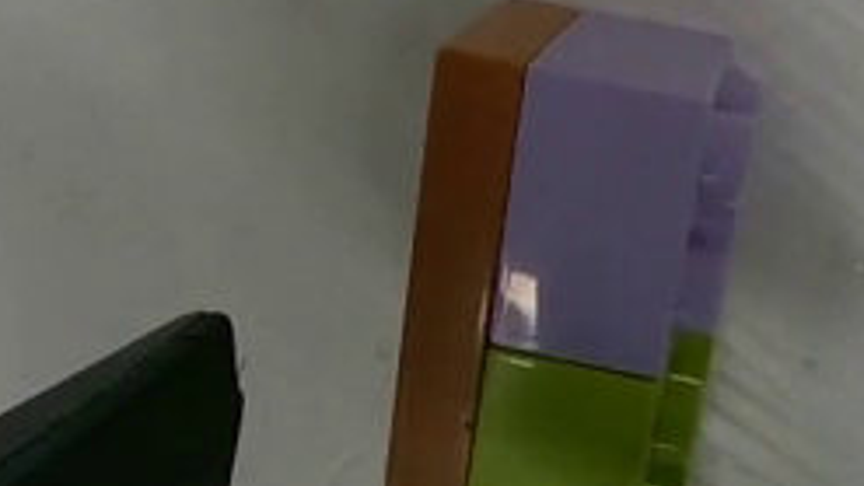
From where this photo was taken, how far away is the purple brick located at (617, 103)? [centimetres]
14.1 cm.
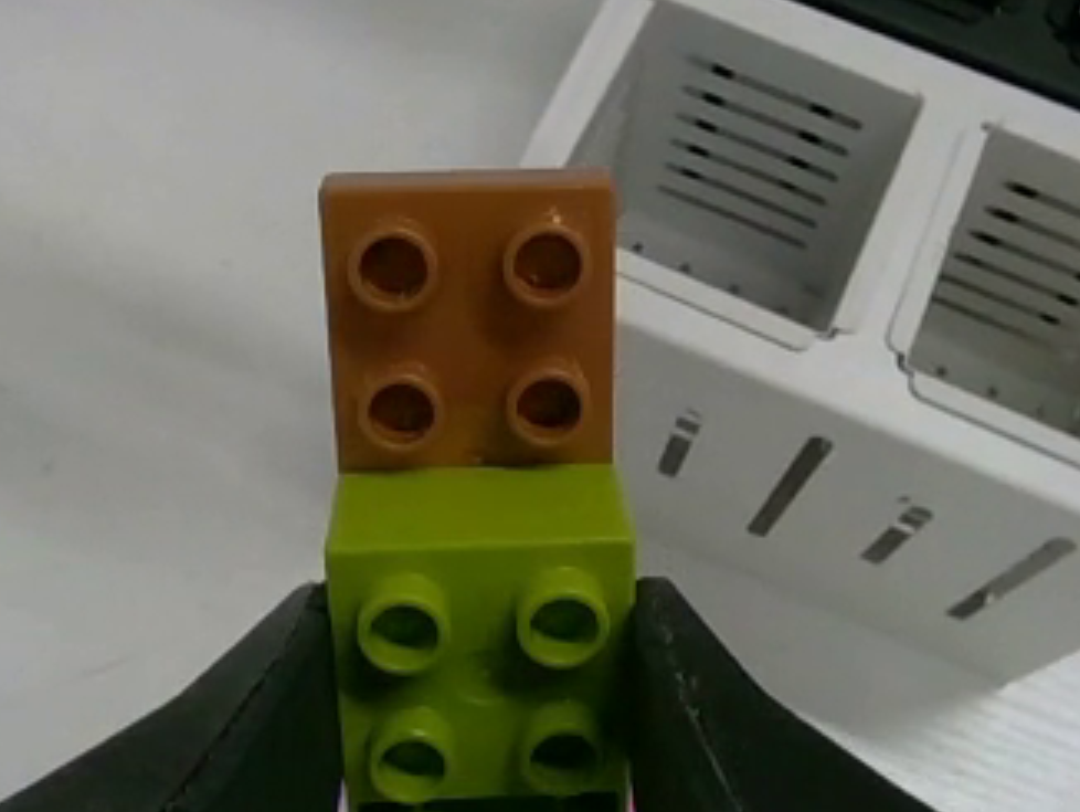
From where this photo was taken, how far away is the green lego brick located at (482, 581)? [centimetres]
13.3 cm.
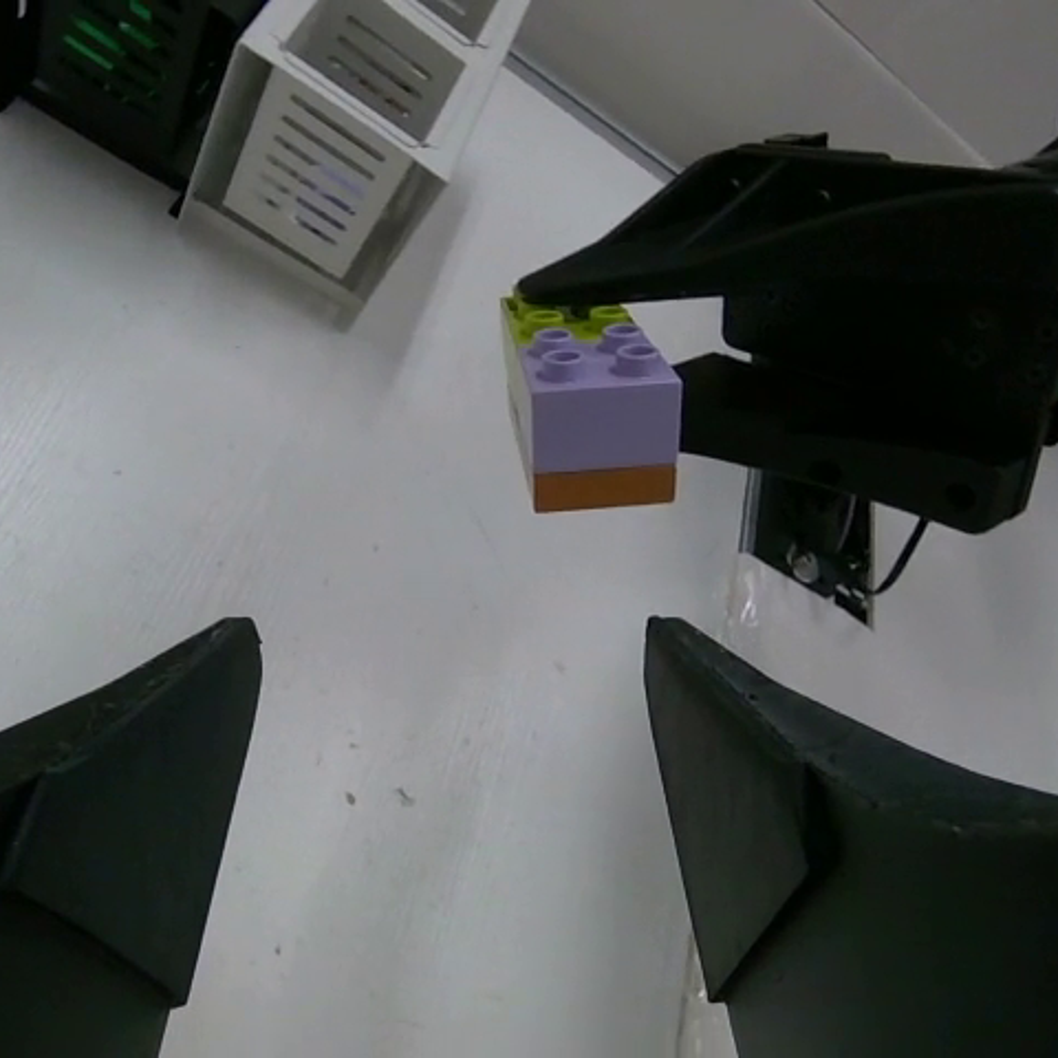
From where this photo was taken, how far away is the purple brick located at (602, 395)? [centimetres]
17.8 cm.
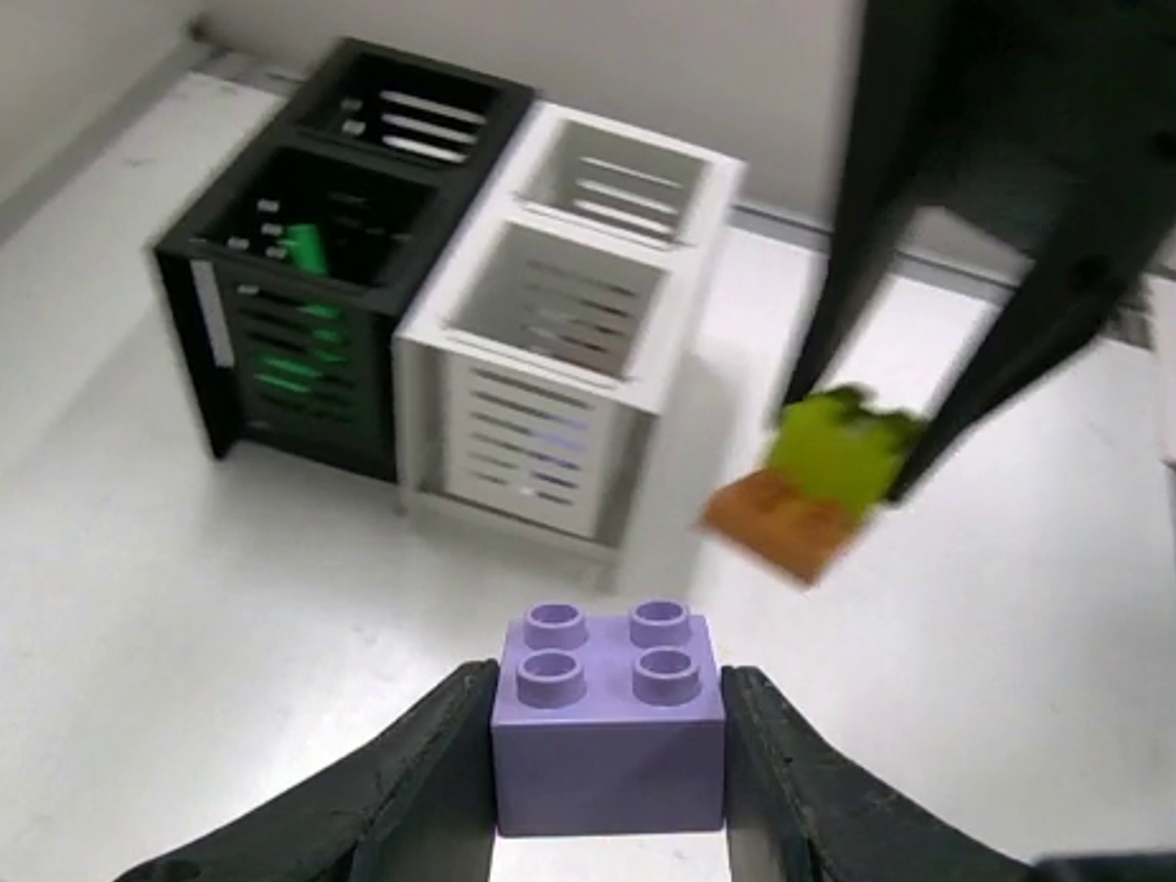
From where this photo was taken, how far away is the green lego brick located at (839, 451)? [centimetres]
25.1 cm.
